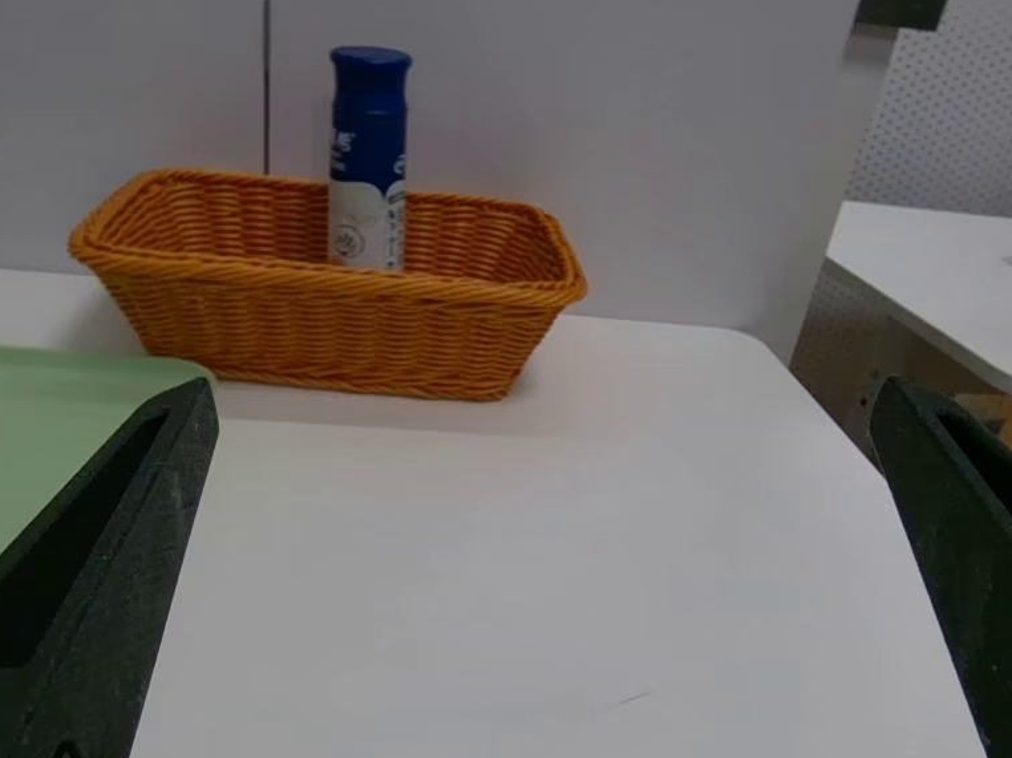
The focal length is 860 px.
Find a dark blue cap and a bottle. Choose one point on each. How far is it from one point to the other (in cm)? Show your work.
Dark blue cap: pixel (373, 67), depth ≈ 50.4 cm
Bottle: pixel (368, 120), depth ≈ 52.1 cm
Offset across the image ≈ 2.5 cm
Depth offset = 52.1 − 50.4 = 1.7 cm
Total distance = √(offset across the image² + depth offset²) = √(2.5² + 1.7²) = 3.0 cm
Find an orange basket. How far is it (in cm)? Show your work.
Pixel: (250, 319)
Edges: (79, 261), (560, 309)
Apparent size = √((560 − 79)² + (309 − 261)²) = 483 px
Real size ≈ 26.1 cm
Depth = focal length × real size / apparent size = 860 × 26.1 / 483 = 46.5 cm
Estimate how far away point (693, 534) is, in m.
0.446
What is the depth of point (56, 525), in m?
0.087
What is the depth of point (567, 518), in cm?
44.5
